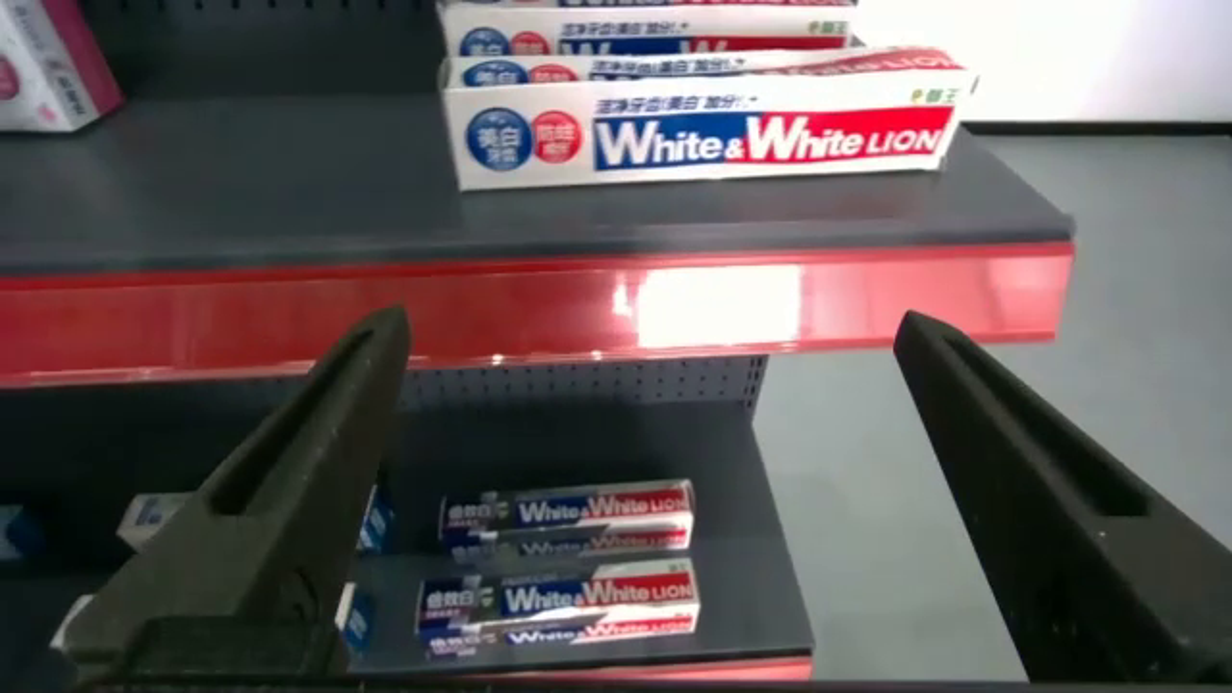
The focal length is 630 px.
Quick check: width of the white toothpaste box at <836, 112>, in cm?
5.0

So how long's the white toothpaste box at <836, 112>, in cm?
21.3

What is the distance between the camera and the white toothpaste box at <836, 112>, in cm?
25.9

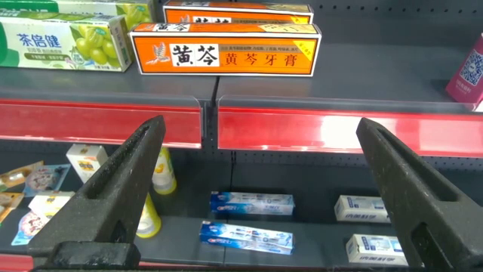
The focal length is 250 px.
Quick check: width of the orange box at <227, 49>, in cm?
5.0

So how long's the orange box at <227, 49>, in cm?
18.8

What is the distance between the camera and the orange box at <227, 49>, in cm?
25.3

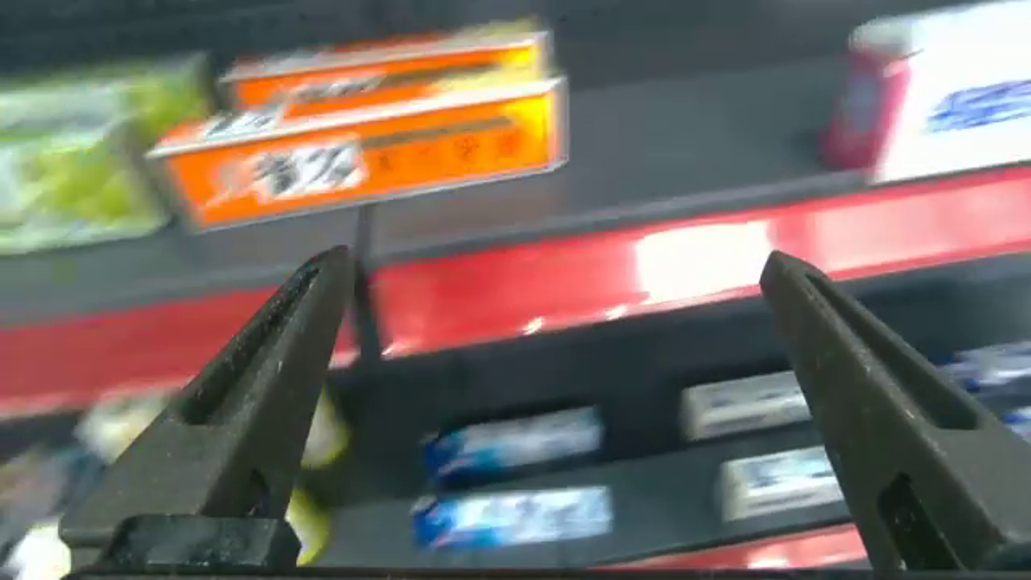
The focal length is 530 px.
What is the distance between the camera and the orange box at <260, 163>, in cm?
25.0

